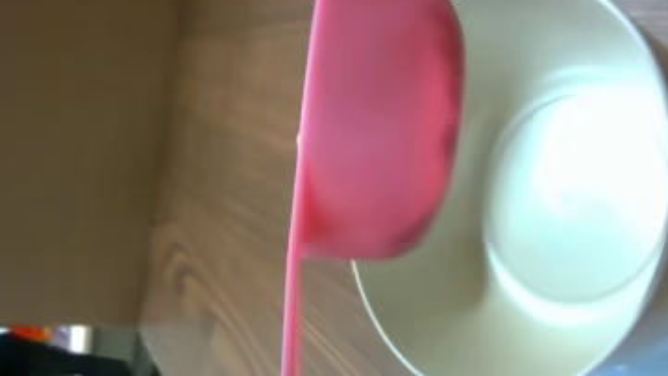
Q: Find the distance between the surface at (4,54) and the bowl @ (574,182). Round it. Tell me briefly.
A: 82 centimeters or so.
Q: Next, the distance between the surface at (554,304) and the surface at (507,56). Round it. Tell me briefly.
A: Around 11 centimeters, point to point.
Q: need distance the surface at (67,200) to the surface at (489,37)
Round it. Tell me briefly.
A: 82 centimeters
